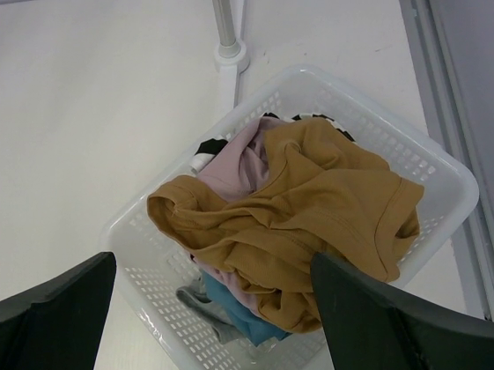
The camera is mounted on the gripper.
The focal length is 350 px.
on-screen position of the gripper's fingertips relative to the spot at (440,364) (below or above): above
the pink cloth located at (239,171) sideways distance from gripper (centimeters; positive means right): 3
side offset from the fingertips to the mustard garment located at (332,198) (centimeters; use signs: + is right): 10
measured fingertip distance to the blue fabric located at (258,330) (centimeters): 25
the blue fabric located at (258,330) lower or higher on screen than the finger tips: lower
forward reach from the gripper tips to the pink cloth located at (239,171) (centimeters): 18
